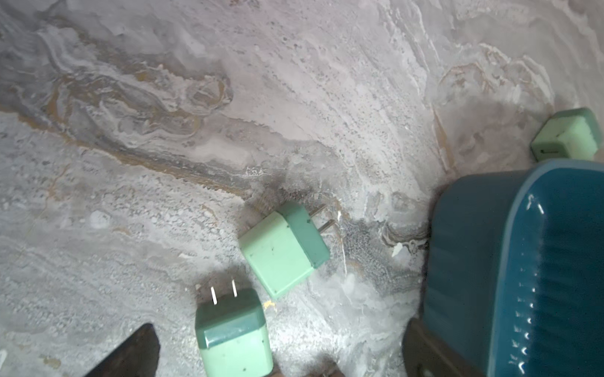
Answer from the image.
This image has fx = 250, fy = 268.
Which one is more distant from the lens: the point at (560, 266) or the point at (204, 207)? -> The point at (560, 266).
does the point at (496, 215) sit closer to the lens than the point at (427, 245) does -> Yes.
Please report the distance between the lens and the point at (207, 344). Measure in cm. -> 13.9 centimetres.
